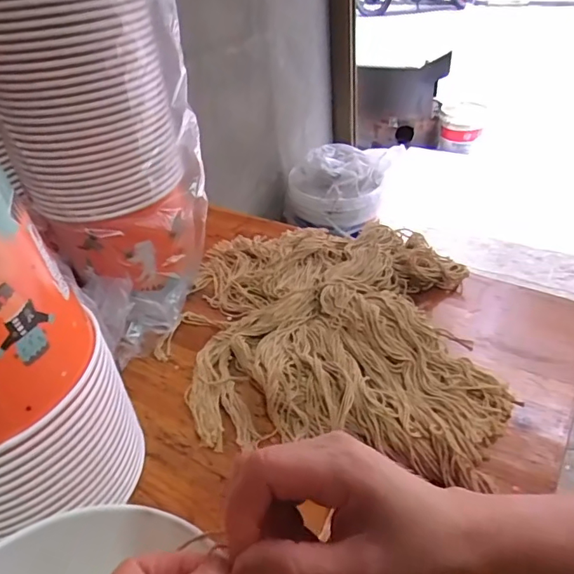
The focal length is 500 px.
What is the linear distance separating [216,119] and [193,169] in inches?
36.39

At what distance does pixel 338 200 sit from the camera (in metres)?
1.41

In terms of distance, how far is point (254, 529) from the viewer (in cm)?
21.7

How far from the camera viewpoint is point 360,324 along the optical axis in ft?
1.56

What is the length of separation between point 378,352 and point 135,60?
0.35 meters

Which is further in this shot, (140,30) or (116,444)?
(140,30)

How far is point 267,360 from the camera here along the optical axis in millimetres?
456

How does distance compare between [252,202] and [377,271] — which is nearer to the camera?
[377,271]

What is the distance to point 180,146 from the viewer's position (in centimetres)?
54.2

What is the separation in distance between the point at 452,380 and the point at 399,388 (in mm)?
46

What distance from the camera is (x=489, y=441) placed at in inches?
16.24

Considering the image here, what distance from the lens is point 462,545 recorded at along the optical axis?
0.24 meters

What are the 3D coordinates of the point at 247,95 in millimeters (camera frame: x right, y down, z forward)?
(-112, -541, 1383)

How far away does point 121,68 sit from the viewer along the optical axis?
0.45 m

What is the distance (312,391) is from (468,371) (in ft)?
0.46

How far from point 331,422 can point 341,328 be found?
93mm

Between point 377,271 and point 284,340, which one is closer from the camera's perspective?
point 284,340

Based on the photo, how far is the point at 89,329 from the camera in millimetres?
366

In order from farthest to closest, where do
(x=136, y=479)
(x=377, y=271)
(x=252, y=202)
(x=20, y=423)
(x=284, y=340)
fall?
1. (x=252, y=202)
2. (x=377, y=271)
3. (x=284, y=340)
4. (x=136, y=479)
5. (x=20, y=423)

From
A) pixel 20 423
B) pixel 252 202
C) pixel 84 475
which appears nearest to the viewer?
pixel 20 423

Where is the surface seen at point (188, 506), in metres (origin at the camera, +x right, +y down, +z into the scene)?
(-0.078, 0.174, 0.402)

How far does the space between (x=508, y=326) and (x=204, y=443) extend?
0.33 m

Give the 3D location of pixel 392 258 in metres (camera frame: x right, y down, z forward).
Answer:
(0.123, -0.034, 0.574)
